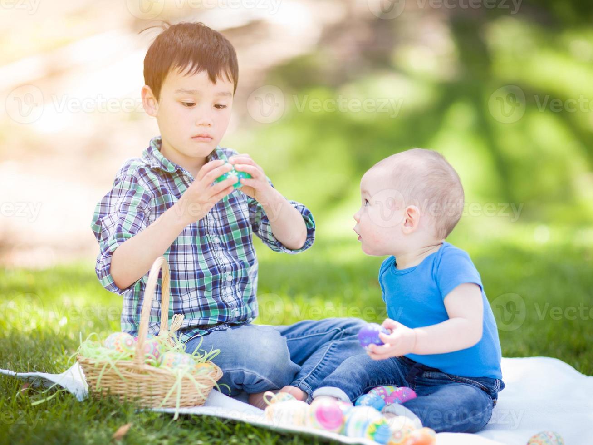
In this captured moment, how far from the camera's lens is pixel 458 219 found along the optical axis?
2.26 m

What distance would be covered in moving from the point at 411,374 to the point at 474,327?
39 cm

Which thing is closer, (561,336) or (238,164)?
(238,164)

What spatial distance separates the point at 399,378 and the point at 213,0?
24.7 ft

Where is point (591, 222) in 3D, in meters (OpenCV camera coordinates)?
(3.25, 0.00, 6.84)

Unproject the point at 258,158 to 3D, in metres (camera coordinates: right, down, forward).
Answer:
(-0.45, -0.76, 7.42)

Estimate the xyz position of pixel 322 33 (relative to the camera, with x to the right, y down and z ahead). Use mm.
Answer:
(372, -2715, 8945)

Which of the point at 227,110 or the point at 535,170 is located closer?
the point at 227,110

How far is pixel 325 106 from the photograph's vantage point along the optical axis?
26.6 feet

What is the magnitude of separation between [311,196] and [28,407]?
521 centimetres

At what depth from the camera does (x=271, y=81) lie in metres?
8.23

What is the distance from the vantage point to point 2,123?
6.86 meters

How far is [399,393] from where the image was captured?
219 cm

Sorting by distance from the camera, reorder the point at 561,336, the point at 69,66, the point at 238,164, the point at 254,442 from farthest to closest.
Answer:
1. the point at 69,66
2. the point at 561,336
3. the point at 238,164
4. the point at 254,442

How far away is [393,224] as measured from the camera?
2.21 meters

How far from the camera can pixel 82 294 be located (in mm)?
3933

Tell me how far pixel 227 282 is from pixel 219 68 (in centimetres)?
85

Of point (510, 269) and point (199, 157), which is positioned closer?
point (199, 157)

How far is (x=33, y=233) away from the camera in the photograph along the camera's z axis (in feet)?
21.2

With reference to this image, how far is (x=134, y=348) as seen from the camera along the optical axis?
2.06m

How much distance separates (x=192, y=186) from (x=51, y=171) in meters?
5.31

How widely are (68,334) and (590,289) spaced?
10.5ft

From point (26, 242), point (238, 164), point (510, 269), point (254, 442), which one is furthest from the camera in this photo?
point (26, 242)
